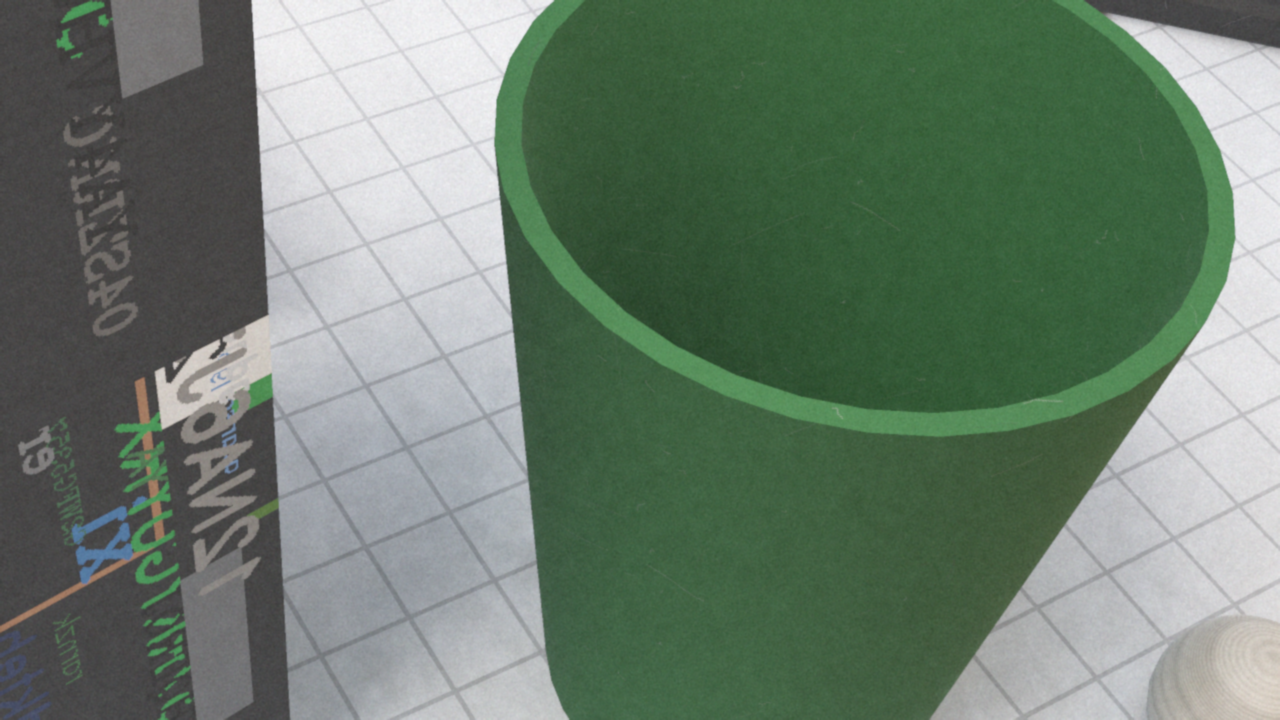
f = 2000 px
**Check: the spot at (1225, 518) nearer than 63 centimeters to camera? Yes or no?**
Yes

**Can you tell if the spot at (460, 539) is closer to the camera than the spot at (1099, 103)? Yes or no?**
No

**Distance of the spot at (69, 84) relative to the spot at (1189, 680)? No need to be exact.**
Approximately 18 centimeters

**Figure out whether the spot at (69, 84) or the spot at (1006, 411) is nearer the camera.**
The spot at (69, 84)

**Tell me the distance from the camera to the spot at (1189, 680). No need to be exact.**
Approximately 28 centimeters

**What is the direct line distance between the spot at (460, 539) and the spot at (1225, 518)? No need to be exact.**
Approximately 12 centimeters

